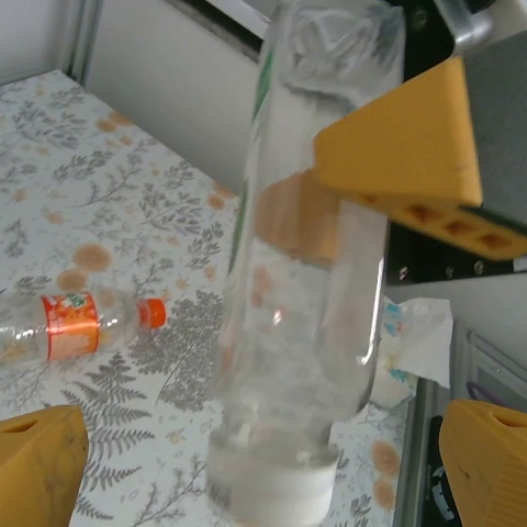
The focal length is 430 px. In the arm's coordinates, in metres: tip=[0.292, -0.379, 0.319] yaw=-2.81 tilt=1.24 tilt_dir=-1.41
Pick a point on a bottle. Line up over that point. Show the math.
Bottle: pixel (303, 275)
Spot straight below the gripper: (215, 465)
Error right in the picture ≈ 0.010 m
Error up in the picture ≈ 0.042 m
Picture right, in the arm's axes = (cos(yaw), sin(yaw)) = (cos(-2.81), sin(-2.81)) = (-0.946, -0.326)
Picture up, in the arm's axes = (-sin(yaw), cos(yaw)) = (0.326, -0.946)
Move = error right · picture right + error up · picture up = 0.010 · (-0.946, -0.326) + 0.042 · (0.326, -0.946) = (0.004, -0.043) m
New position = tip + move = (0.292, -0.379) + (0.004, -0.043) = (0.296, -0.422) m
Length of the move = √(0.004² + (-0.043)²) = 0.043 m
Lined up already (within 0.02 m)? 0.043 ≥ 0.02, so no
